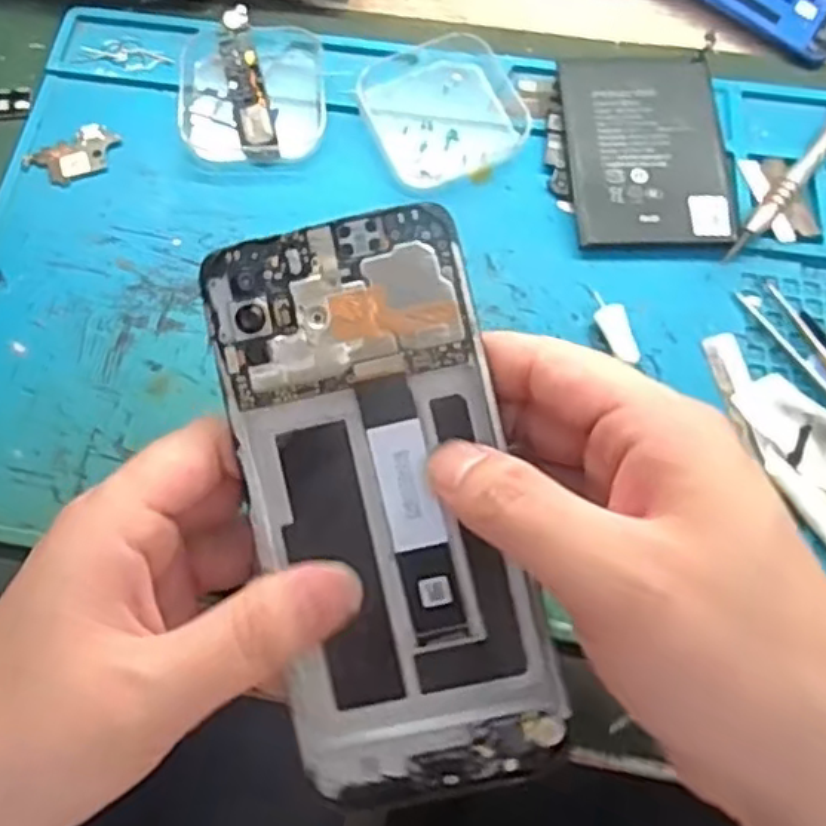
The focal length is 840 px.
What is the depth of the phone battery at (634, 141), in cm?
35.4
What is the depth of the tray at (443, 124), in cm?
36.9
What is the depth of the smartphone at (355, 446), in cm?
23.5
